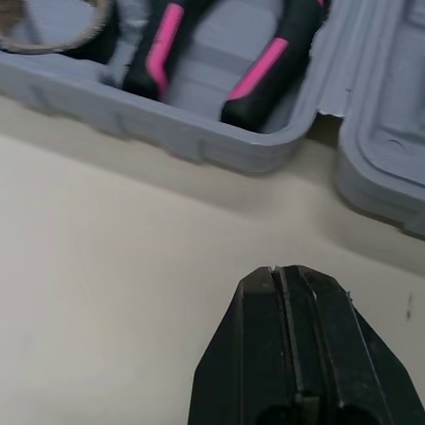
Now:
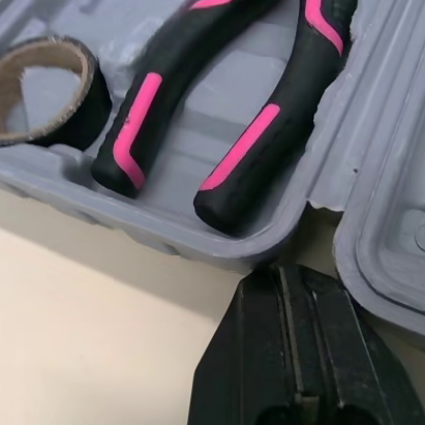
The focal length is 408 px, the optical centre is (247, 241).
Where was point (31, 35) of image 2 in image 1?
out of view
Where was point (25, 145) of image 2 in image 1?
moved
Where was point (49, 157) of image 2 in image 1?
moved
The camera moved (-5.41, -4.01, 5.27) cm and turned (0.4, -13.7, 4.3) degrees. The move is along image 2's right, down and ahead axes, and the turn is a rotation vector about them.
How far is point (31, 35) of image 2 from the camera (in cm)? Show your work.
Same point in image 1: out of view, so can't triangulate
Depth ≈ 13.2 cm
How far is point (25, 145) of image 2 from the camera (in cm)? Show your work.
Same point in image 1: it moved, so can't triangulate
Depth ≈ 10.2 cm
